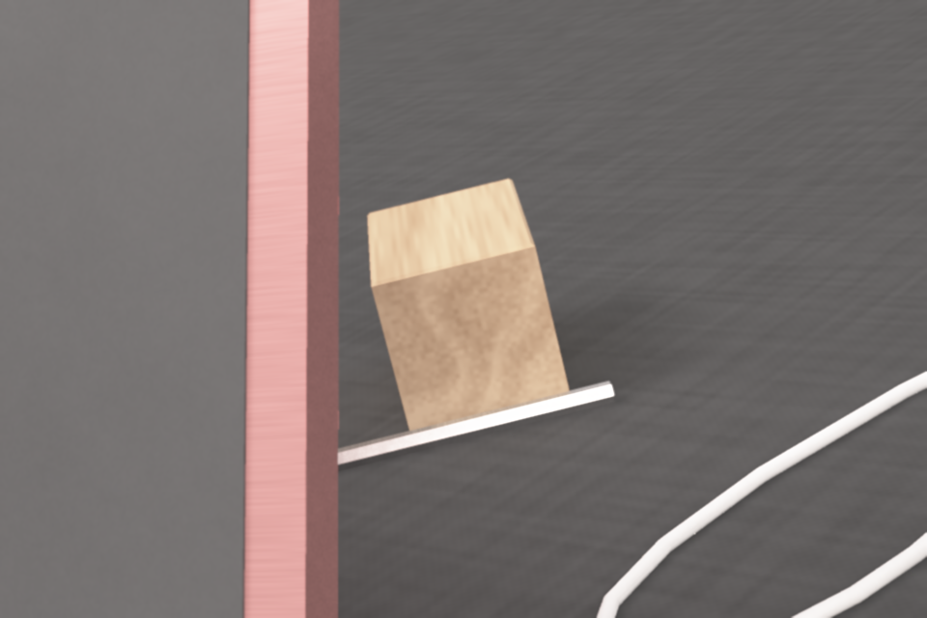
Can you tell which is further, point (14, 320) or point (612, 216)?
point (612, 216)

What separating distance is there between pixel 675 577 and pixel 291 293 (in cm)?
14.9

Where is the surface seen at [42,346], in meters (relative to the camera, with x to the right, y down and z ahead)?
(-0.058, 0.005, 0.268)

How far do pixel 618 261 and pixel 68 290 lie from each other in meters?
0.315

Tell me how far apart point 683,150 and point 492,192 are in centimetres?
17.0

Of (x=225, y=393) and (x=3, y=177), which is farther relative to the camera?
(x=3, y=177)

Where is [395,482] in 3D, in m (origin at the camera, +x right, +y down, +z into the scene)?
(-0.016, 0.040, 0.451)

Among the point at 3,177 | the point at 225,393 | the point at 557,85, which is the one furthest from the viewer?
the point at 557,85

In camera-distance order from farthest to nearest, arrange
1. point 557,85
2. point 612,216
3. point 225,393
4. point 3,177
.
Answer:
point 557,85, point 612,216, point 3,177, point 225,393

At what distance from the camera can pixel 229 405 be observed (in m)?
0.253

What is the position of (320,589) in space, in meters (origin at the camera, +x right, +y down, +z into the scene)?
(-0.018, 0.036, 0.248)

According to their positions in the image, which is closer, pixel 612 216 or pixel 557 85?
pixel 612 216

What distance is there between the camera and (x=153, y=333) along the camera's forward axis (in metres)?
0.260

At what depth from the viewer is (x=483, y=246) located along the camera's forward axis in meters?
0.465

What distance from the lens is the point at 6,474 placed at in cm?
26.8

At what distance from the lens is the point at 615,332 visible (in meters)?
0.510

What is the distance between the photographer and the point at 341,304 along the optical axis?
1.936ft

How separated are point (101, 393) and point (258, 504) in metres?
0.029

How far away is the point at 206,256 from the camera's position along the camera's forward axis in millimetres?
258

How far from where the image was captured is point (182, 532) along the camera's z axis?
25.4 centimetres

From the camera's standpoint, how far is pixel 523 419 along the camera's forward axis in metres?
0.464

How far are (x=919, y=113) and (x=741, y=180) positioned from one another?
0.070 metres
